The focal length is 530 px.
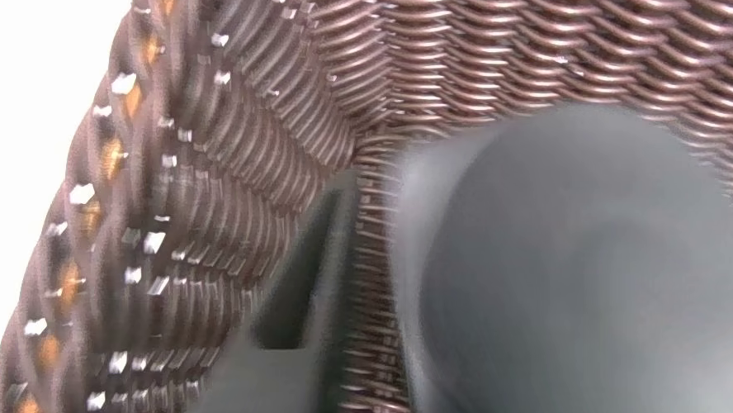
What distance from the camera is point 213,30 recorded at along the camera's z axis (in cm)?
12.0

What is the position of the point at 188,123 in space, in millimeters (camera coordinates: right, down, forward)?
(-37, -18, 117)

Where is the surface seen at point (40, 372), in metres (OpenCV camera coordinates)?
(-0.053, 0.027, 0.092)

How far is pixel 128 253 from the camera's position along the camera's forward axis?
10.4 cm

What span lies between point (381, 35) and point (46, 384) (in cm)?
12.4

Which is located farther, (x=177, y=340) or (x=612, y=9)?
(x=612, y=9)

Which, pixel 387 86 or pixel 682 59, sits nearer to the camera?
pixel 682 59

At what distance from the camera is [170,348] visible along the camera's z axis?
12.0 centimetres

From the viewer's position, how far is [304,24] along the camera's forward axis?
14.9 centimetres

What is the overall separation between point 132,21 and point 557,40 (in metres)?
0.11

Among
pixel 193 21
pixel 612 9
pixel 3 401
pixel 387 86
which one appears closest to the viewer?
pixel 3 401

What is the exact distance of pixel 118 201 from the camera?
10.1cm

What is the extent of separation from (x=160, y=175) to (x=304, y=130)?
0.205ft

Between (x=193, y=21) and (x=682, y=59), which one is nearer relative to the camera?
(x=193, y=21)

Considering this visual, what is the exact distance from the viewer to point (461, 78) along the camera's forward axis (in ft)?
0.59

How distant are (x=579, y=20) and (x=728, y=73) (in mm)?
50

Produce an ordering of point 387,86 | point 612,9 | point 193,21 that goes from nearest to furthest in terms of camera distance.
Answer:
point 193,21 → point 612,9 → point 387,86

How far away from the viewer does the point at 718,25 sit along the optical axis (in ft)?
0.45

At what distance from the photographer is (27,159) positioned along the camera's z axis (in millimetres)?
222

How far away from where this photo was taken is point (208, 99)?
12.2 cm

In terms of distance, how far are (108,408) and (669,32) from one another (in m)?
0.17

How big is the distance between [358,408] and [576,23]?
0.466 feet

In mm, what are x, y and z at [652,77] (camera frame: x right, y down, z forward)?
(91, -41, 159)
